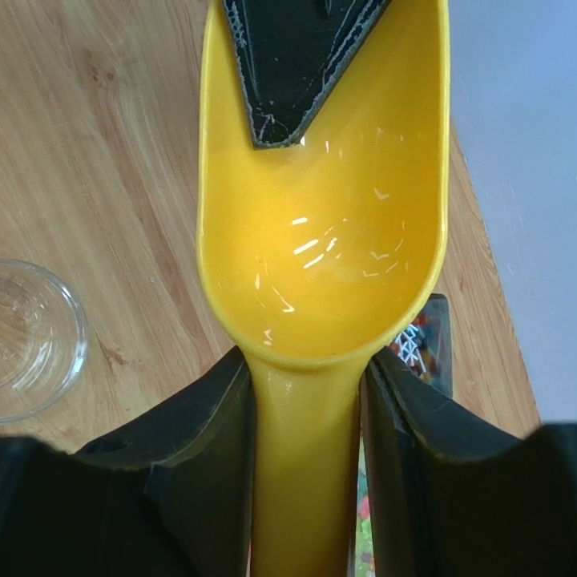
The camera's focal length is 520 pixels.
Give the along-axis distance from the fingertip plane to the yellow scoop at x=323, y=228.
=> 0.5 in
